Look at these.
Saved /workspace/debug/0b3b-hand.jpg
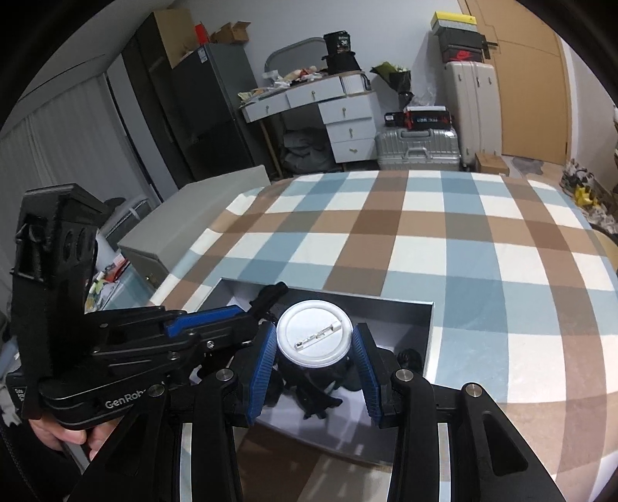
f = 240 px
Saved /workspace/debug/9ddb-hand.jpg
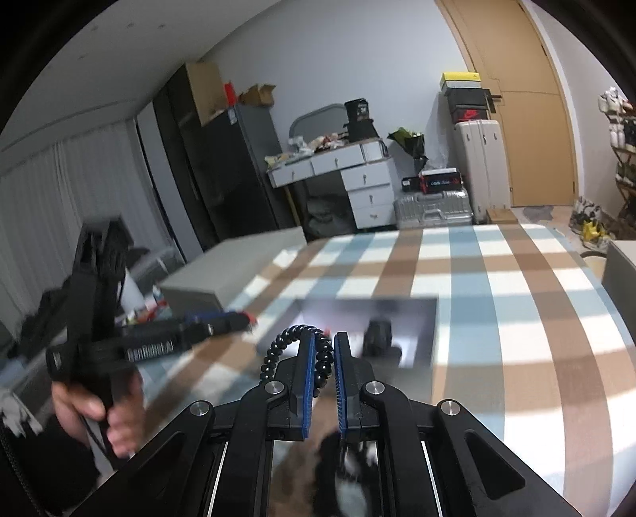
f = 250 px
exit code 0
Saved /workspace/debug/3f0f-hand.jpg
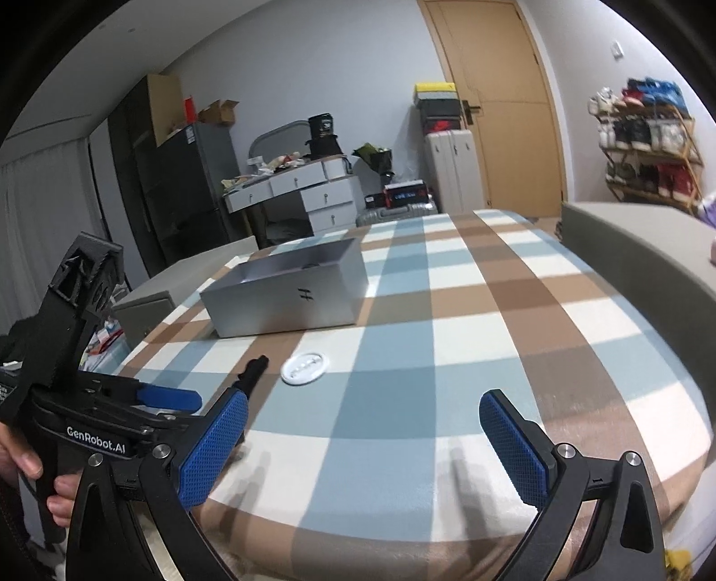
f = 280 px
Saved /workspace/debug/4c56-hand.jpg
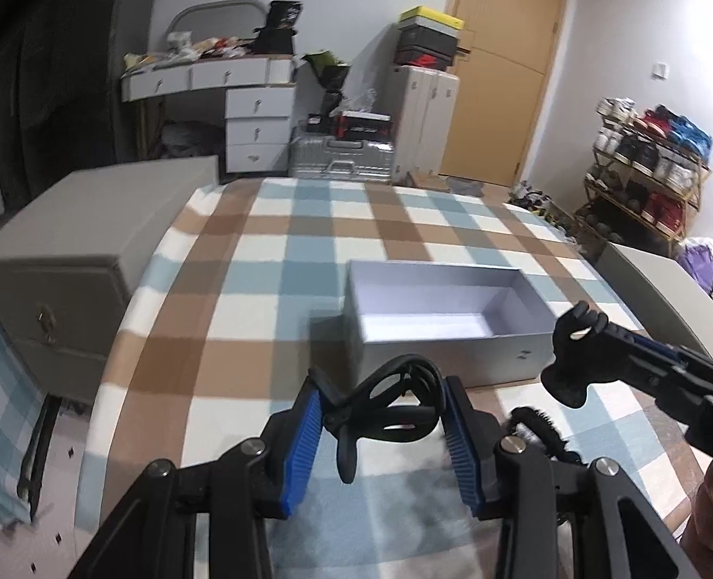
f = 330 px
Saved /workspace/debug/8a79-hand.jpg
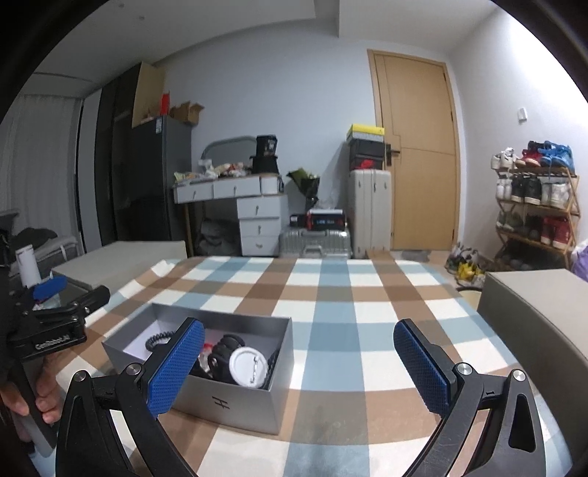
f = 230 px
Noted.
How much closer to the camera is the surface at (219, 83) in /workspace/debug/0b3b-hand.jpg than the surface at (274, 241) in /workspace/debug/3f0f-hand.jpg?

76.3 cm

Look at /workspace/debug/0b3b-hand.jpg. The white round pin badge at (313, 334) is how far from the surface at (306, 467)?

10.7 cm

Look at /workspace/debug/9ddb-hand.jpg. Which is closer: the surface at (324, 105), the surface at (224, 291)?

the surface at (224, 291)

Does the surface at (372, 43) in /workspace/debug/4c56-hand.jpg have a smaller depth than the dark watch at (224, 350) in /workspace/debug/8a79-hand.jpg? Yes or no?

no

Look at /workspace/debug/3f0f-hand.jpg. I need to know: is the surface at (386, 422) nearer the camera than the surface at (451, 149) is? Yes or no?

yes

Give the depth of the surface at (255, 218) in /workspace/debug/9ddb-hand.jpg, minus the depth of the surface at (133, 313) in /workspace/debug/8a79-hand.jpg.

181.0 cm

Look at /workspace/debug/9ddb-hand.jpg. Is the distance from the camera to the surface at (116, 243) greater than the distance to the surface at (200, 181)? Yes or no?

no

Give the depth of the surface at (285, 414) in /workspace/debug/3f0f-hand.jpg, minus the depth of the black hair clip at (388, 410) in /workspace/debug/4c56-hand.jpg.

7.8 cm

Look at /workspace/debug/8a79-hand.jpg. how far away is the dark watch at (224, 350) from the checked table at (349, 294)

26.1 cm

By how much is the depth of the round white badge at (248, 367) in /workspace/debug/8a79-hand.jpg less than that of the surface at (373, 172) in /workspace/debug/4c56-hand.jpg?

125.7 cm

